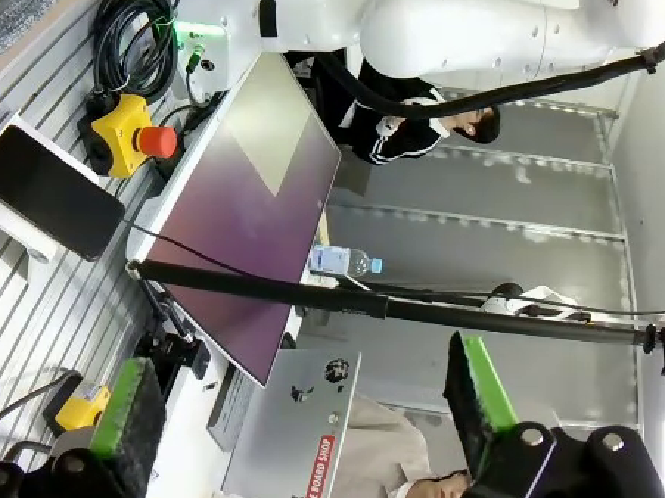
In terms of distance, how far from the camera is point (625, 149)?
3.360 m

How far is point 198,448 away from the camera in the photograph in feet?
2.586

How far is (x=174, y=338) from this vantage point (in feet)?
2.383

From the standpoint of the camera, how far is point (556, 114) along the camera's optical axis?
3.655 meters

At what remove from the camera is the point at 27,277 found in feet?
1.649

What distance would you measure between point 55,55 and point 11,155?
0.142 m

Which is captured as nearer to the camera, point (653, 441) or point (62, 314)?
point (62, 314)

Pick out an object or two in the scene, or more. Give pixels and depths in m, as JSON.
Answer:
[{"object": "white stand", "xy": [5, 214], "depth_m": 0.415}, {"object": "red button", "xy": [161, 142], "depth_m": 0.581}, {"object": "dark tilted panel", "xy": [257, 211], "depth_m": 0.890}]

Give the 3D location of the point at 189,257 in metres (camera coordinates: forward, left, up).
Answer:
(0.730, 0.200, -0.012)

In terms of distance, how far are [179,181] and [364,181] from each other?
8.676 feet

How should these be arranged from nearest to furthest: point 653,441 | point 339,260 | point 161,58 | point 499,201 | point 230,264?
point 161,58 → point 230,264 → point 339,260 → point 653,441 → point 499,201

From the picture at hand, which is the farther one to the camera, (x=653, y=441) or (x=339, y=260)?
(x=653, y=441)

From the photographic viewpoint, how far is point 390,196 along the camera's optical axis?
322.7cm

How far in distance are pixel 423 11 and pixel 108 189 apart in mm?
451

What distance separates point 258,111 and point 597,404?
8.264ft

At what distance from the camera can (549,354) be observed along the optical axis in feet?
8.953

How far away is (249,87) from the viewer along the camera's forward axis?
886 millimetres

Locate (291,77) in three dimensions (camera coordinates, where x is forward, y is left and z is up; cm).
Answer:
(100.4, 7.7, 33.6)
